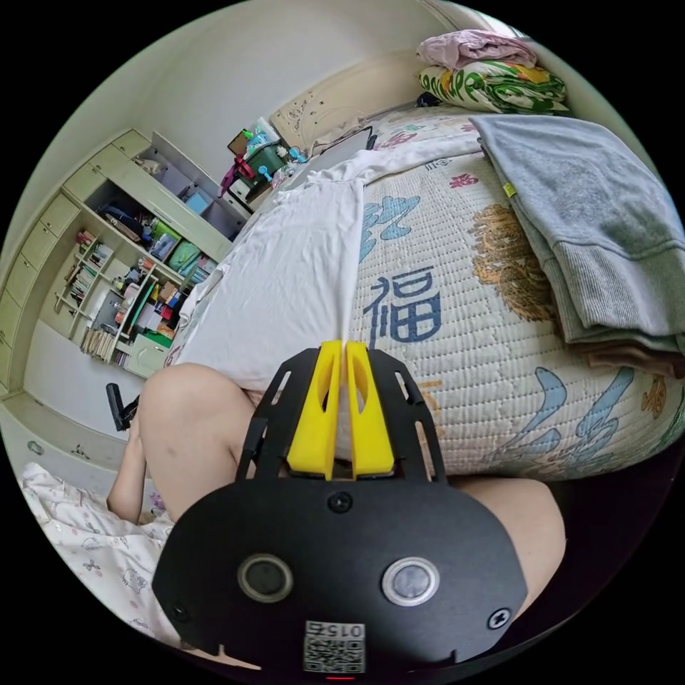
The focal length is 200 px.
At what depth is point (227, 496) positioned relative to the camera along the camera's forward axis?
0.141 feet

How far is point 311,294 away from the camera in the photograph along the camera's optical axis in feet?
1.101

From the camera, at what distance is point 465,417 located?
179 millimetres

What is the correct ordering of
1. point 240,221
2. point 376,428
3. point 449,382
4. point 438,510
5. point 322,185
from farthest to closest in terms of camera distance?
point 240,221 > point 322,185 > point 449,382 > point 376,428 > point 438,510

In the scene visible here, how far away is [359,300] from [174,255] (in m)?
3.766

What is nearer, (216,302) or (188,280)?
(216,302)

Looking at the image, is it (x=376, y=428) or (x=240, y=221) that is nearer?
(x=376, y=428)

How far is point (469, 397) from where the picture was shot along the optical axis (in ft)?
0.589

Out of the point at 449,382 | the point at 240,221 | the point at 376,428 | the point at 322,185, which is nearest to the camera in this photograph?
the point at 376,428

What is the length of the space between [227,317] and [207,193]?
4.031 metres

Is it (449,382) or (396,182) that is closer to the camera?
(449,382)

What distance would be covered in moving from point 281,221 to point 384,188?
0.408m

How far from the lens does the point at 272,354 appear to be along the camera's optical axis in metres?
0.332

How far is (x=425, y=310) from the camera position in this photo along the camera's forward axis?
238 mm

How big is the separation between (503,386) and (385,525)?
0.194 m

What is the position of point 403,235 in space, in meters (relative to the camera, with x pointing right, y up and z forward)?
(0.105, 0.199, 0.313)

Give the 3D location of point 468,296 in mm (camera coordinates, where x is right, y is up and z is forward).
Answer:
(151, 64, 212)

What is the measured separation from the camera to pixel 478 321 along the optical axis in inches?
7.70

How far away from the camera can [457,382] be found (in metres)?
0.189

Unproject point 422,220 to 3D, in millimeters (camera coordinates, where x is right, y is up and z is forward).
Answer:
(140, 230, 304)

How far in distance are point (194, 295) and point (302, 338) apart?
1.146 m

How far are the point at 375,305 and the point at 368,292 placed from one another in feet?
0.107

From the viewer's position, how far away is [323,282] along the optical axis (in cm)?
33.1
